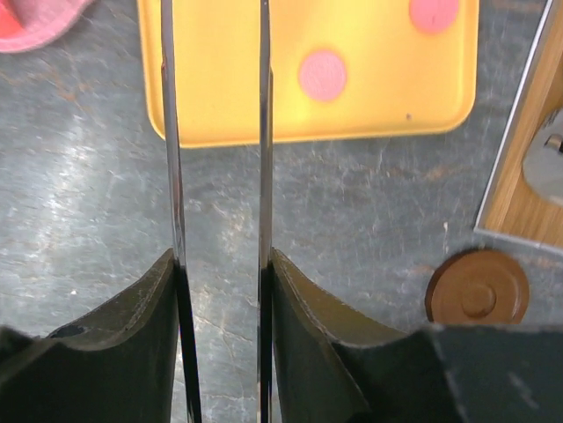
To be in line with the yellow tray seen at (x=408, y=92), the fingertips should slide 175 mm to the right.
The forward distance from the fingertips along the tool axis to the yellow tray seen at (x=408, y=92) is 236 mm.
